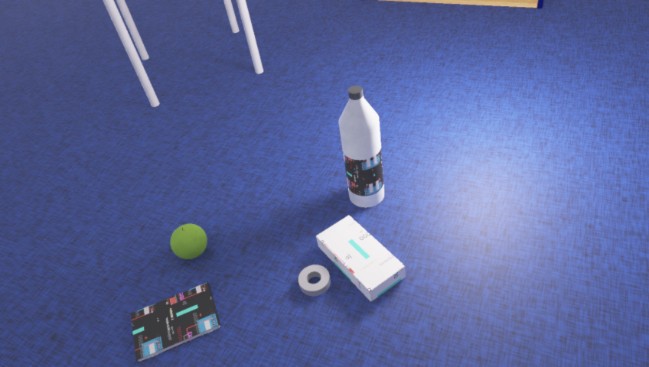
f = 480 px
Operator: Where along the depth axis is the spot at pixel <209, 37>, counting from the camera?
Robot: ~198.8 cm.
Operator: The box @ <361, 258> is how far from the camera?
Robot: ~102.0 cm.
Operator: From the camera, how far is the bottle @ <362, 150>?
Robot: ~105.1 cm.
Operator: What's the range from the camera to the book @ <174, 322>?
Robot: ~100.0 cm.
